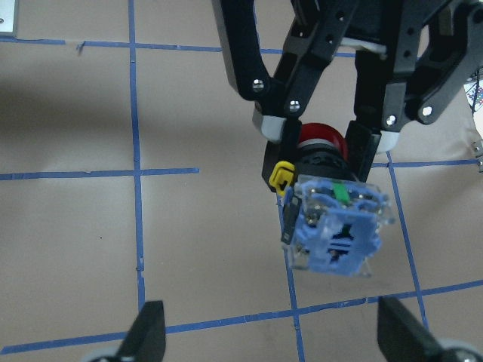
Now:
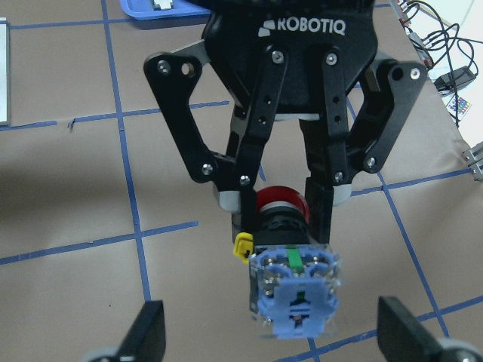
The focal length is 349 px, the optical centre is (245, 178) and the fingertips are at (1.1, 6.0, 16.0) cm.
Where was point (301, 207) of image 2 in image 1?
[341, 150]
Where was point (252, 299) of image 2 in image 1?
[286, 230]
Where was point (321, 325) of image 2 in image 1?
[357, 264]
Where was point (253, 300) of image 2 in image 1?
[288, 230]
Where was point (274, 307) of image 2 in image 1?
[315, 237]
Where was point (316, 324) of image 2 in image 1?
[353, 263]
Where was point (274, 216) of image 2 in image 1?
[316, 151]
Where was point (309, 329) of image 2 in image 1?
[343, 267]
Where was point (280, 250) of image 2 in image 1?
[325, 183]
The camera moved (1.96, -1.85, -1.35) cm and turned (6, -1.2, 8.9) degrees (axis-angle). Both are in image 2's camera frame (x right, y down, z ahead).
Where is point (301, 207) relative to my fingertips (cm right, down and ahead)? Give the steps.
In image 1: (341, 150)
Lens distortion: small
Corrected for the turn = (341, 150) rotated by (-6, 1.2, -8.9) degrees = (346, 171)
Disparity in x = 346 - 301 = 45 px
Pixels from centre = 346 - 245 = 101 px
Depth = (focal length × move right - pixels from centre × move ahead) / disparity = (349 × 1.96 - 101 × (-1.35)) / 45 = (684.04 - (-136.35)) / 45 = 820.39 / 45 = 18.2 cm
Right of the camera = (x - centre x) × depth / focal length = (301 - 245) × 18.2 / 349 = 2.9 cm
Down from the camera = (y - centre y) × depth / focal length = (207 - 178) × 18.2 / 349 = 1.5 cm
Offset = (right, down, depth) - fingertips = (2.9, 1.5, 18.2) - (1.1, 6.0, 16.0) = (1.8, -4.5, 2.2) cm
Would closing now pinch that exact spot? no
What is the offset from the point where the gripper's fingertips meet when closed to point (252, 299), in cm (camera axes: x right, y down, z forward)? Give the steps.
In image 1: (286, 230)
Lens distortion: small
Corrected for the turn = (286, 230) rotated by (-6, 1.2, -8.9) degrees = (305, 260)
Disparity in x = 305 - 252 = 53 px
Pixels from centre = 305 - 245 = 60 px
Depth = (focal length × move right - pixels from centre × move ahead) / disparity = (349 × 1.96 - 60 × (-1.35)) / 53 = (684.04 - (-81)) / 53 = 765.04 / 53 = 14.4 cm
Right of the camera = (x - centre x) × depth / focal length = (252 - 245) × 14.4 / 349 = 0.3 cm
Down from the camera = (y - centre y) × depth / focal length = (299 - 178) × 14.4 / 349 = 5.0 cm
Offset = (right, down, depth) - fingertips = (0.3, 5.0, 14.4) - (1.1, 6.0, 16.0) = (-0.8, -1.0, -1.6) cm
Would closing now pinch that exact spot? maybe
